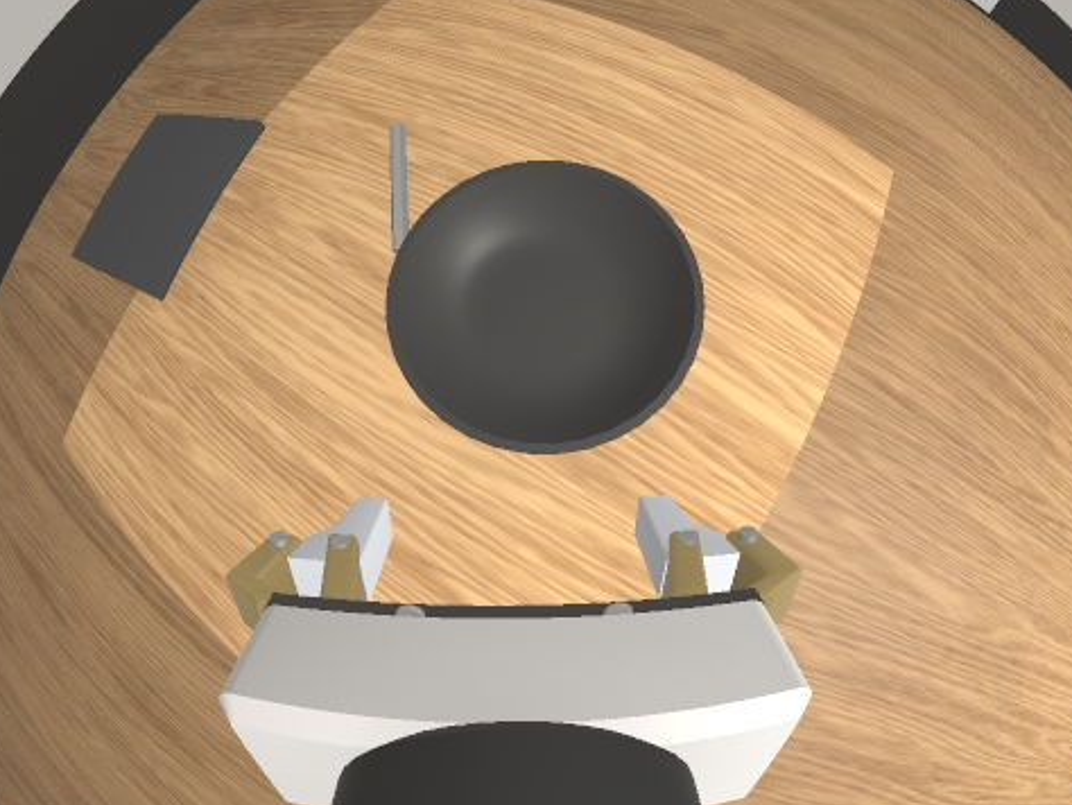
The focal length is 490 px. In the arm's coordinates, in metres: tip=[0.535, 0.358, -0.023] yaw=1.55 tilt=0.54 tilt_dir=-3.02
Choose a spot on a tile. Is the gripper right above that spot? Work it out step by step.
Tile: at (163, 197)
Going straight down, the gripper lands at: (522, 514)
Gap right in the image: about -0.178 m
Gap up in the image: about 0.145 m
Image right, in the arm's axes = (cos(yaw), sin(yaw)) = (cos(1.55), sin(1.55)) = (0.021, 1.000)
Image up, in the arm's axes = (-sin(yaw), cos(yaw)) = (-1.000, 0.021)
Move = gap right * image right + gap up * image up = -0.178 * (0.021, 1.000) + 0.145 * (-1.000, 0.021) = (-0.149, -0.175) m
Target = tip + move = (0.535, 0.358) + (-0.149, -0.175) = (0.386, 0.183) m
Length of the move = sqrt((-0.149)^2 + (-0.175)^2) = 0.230 m
Lined up (within 0.02 m)? 0.230 >= 0.02, so no
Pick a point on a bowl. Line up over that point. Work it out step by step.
Bowl: at (546, 306)
Going straight down, the gripper lands at: (522, 514)
Gap right in the image: about 0.010 m
Gap up in the image: about 0.068 m
Image right, in the arm's axes = (cos(yaw), sin(yaw)) = (cos(1.55), sin(1.55)) = (0.021, 1.000)
Image up, in the arm's axes = (-sin(yaw), cos(yaw)) = (-1.000, 0.021)
Move = gap right * image right + gap up * image up = 0.010 * (0.021, 1.000) + 0.068 * (-1.000, 0.021) = (-0.068, 0.011) m
Target = tip + move = (0.535, 0.358) + (-0.068, 0.011) = (0.467, 0.369) m
Length of the move = sqrt((-0.068)^2 + 0.011^2) = 0.069 m
Lined up to begin with (within 0.02 m)? 0.069 >= 0.02, so no
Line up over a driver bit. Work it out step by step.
Driver bit: at (399, 186)
Going straight down, the gripper lands at: (522, 514)
Gap right in the image: about -0.046 m
Gap up in the image: about 0.122 m
Image right, in the arm's axes = (cos(yaw), sin(yaw)) = (cos(1.55), sin(1.55)) = (0.021, 1.000)
Image up, in the arm's axes = (-sin(yaw), cos(yaw)) = (-1.000, 0.021)
Move = gap right * image right + gap up * image up = -0.046 * (0.021, 1.000) + 0.122 * (-1.000, 0.021) = (-0.123, -0.043) m
Target = tip + move = (0.535, 0.358) + (-0.123, -0.043) = (0.412, 0.315) m
Length of the move = sqrt((-0.123)^2 + (-0.043)^2) = 0.130 m
Lined up to begin with (within 0.02 m)? 0.130 >= 0.02, so no
